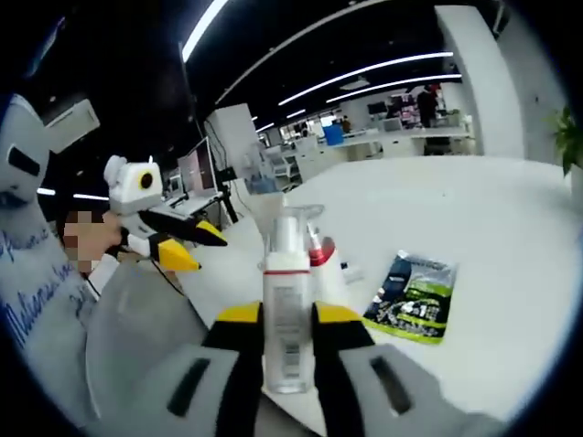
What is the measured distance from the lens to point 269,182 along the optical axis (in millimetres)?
3769

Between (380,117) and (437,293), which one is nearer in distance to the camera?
(437,293)

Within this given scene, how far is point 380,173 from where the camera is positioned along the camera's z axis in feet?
2.529

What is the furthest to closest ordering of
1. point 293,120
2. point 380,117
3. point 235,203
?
point 293,120, point 380,117, point 235,203

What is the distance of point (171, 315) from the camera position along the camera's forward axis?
1.035 ft

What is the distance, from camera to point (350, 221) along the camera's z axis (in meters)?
0.479

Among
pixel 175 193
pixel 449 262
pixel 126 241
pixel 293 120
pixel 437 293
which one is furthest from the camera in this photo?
pixel 293 120

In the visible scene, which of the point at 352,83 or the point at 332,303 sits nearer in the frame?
the point at 332,303

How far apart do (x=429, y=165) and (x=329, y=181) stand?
1.620 feet

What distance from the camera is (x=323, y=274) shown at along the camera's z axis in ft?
0.589

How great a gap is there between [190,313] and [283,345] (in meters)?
0.341

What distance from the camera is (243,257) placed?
0.486 metres

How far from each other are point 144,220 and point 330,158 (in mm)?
2886

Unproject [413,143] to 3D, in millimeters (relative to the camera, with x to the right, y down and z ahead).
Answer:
(1506, -919, 1901)

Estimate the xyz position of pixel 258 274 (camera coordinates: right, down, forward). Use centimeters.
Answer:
(-7.1, 12.1, 39.7)

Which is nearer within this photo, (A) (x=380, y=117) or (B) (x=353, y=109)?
(A) (x=380, y=117)

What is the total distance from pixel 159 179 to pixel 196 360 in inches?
10.04

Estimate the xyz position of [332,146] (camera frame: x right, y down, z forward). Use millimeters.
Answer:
(627, -1093, 2740)

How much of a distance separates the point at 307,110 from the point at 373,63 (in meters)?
2.564

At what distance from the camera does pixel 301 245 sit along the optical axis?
11.7 cm

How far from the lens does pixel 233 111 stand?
424.8cm

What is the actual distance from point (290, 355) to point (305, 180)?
11.012 feet

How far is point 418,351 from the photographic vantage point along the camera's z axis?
14.1 centimetres
